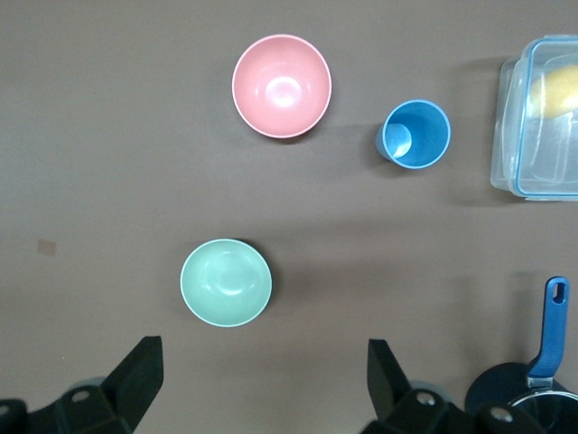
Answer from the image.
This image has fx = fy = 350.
**Let me know whether the green bowl seen at (226, 276) exceeds 6.5 centimeters in width.**
Yes

**Estimate the pink bowl seen at (282, 79)'s real width, not how big it looks in the image.**
Roughly 13.5 centimeters.

**Please tell me the depth of the pink bowl seen at (282, 79) as seen from the camera.**
I'd estimate 50.8 centimeters.

**Find the distance between the blue cup seen at (412, 139) and the camera.**
The blue cup seen at (412, 139) sits about 52.2 centimeters away.

